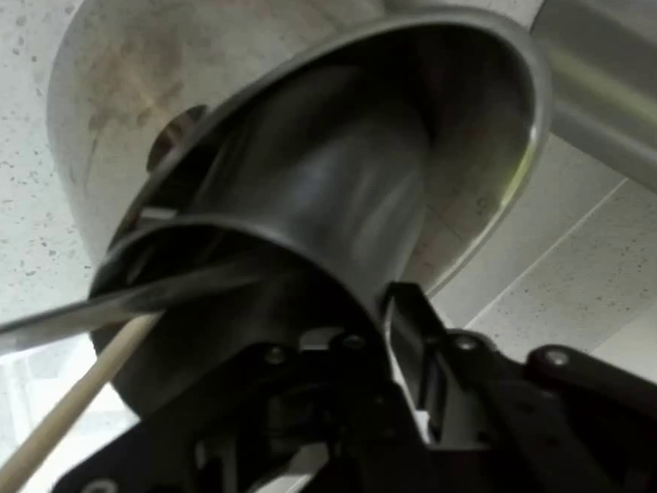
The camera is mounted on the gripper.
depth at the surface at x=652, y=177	0.321 metres
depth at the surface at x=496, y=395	0.101 metres
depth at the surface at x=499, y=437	0.092 metres
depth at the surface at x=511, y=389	0.104 metres
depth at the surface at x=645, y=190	0.567 metres
